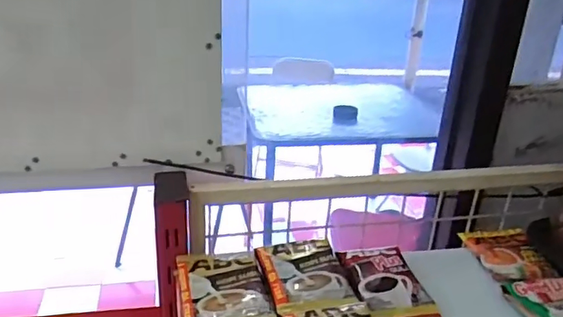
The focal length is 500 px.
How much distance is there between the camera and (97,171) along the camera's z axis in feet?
1.850

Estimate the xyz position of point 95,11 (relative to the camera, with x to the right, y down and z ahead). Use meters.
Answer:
(-0.193, -0.152, 0.500)

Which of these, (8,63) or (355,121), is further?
(355,121)

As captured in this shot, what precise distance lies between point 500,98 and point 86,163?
1.650 feet

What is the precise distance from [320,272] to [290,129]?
5.280ft

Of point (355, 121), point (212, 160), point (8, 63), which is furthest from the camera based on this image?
point (355, 121)

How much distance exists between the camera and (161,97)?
549mm

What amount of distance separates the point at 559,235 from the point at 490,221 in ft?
0.463

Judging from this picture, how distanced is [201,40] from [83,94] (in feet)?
0.471

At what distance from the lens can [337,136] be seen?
7.411 ft

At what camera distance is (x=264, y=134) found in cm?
207.7

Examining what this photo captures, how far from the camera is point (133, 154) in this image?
1.856 ft

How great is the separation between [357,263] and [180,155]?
235 mm

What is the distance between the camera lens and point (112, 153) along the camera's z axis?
0.561 metres

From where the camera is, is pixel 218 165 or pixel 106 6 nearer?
pixel 106 6

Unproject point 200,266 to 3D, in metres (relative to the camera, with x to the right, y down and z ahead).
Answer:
(-0.087, 0.115, 0.523)

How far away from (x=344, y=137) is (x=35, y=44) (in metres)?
1.831

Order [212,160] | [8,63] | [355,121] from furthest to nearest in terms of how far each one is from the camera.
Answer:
[355,121] → [212,160] → [8,63]

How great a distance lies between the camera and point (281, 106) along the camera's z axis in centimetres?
242.8

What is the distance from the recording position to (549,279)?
0.560m

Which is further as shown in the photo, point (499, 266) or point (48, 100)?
point (499, 266)

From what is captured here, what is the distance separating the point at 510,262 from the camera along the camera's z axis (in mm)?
603

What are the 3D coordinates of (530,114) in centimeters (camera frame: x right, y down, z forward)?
(33.1, -5.9, 68.9)
